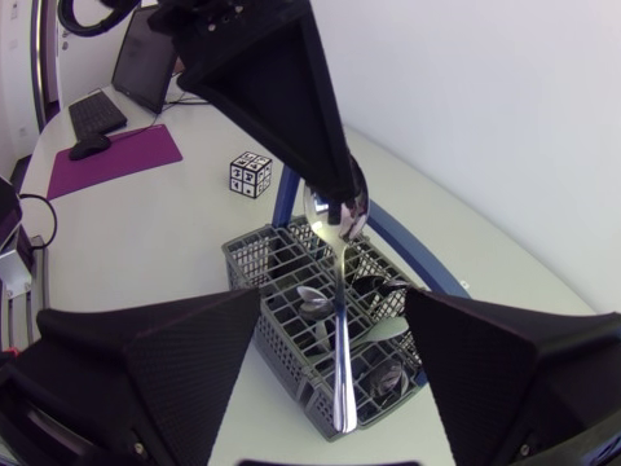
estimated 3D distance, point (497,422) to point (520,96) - 0.701m
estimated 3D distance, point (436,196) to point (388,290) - 0.510m
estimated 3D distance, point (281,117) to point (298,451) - 0.308m
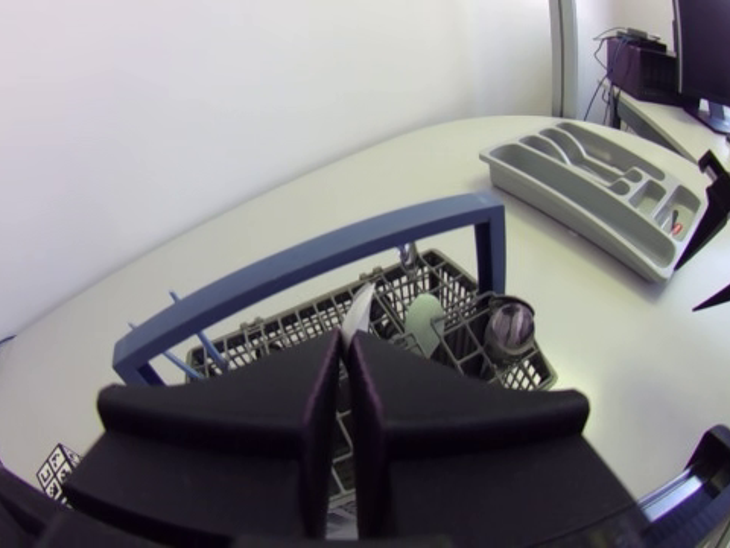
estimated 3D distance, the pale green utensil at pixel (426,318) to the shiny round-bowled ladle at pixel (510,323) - 0.053m
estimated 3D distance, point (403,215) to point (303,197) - 0.502m
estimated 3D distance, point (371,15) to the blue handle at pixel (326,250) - 0.701m
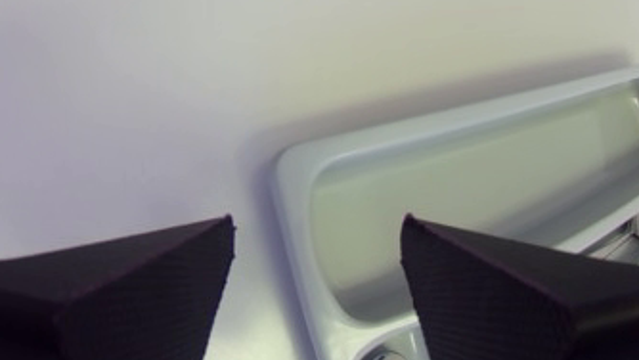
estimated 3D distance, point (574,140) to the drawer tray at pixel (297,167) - 0.218m
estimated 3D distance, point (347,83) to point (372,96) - 0.016m
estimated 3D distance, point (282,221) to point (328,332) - 0.051m
